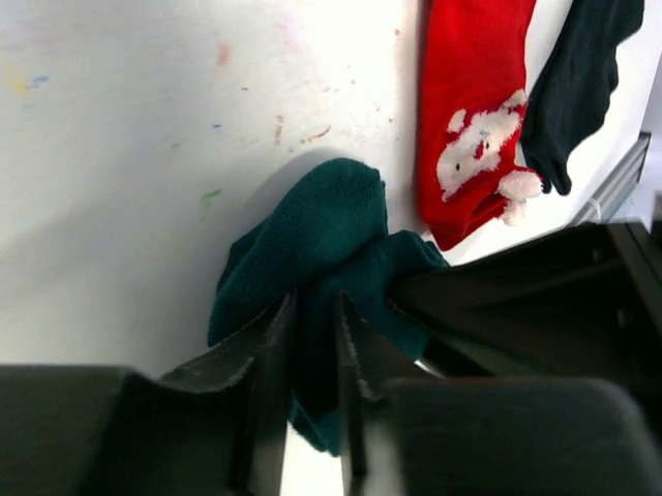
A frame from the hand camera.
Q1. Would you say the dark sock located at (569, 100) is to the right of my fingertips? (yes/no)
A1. Yes.

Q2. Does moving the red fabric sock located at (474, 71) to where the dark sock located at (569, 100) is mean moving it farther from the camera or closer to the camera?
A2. Farther.

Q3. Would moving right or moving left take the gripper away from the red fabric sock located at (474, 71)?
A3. Left.

